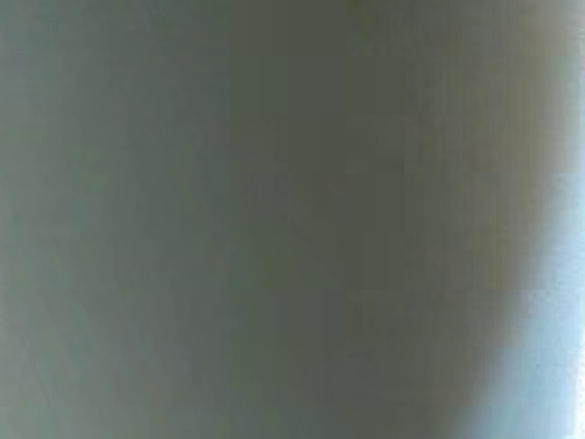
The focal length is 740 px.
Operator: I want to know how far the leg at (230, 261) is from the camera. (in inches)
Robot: 2.1 inches
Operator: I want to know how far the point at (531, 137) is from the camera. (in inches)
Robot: 2.1 inches
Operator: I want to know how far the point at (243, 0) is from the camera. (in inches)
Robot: 1.9 inches
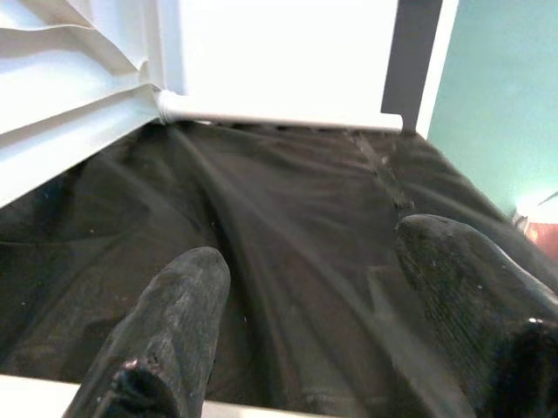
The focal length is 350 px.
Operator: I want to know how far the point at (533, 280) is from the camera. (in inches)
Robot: 2.6 inches
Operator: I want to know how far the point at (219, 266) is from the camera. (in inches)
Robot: 3.7 inches
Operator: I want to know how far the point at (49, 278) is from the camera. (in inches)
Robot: 8.9 inches
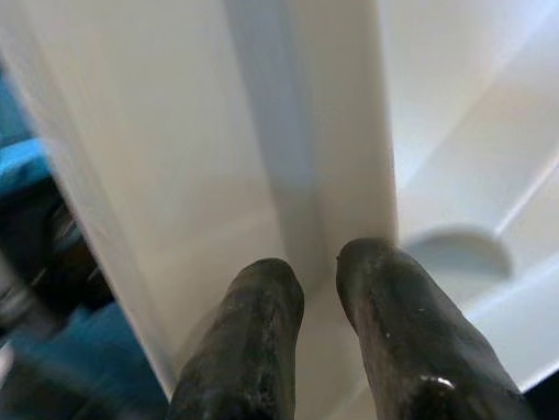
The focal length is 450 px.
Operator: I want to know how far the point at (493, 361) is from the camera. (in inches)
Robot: 2.4 inches
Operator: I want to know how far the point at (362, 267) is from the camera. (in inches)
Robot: 3.2 inches
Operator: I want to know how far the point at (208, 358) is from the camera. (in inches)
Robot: 2.5 inches
